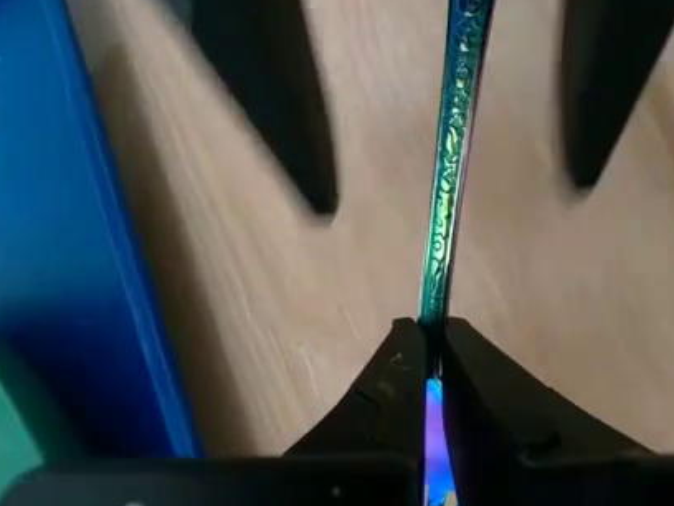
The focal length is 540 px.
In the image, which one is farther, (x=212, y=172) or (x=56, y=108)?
(x=56, y=108)

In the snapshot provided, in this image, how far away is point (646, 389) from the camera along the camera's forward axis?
12.1 centimetres

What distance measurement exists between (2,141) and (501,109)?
8.68 inches

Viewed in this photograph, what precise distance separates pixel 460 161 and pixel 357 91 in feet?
0.25

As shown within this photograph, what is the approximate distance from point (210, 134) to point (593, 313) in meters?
0.14

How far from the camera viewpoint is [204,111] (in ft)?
0.64

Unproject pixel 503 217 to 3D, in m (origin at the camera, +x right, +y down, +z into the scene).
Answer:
(0.045, -0.010, 0.141)

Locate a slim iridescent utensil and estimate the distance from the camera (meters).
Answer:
(455,154), 0.098 meters

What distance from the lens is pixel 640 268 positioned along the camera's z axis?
12.3 cm

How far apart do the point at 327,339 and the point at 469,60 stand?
98mm

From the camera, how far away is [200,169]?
0.635 ft

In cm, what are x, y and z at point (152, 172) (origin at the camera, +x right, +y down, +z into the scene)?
(-6.8, -3.0, 20.5)

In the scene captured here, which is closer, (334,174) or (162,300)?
(334,174)

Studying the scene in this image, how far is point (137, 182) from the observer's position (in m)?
0.21

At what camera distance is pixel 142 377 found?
0.652ft

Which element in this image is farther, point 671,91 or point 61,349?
point 61,349

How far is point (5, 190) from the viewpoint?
0.25m

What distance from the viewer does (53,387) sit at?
0.22m
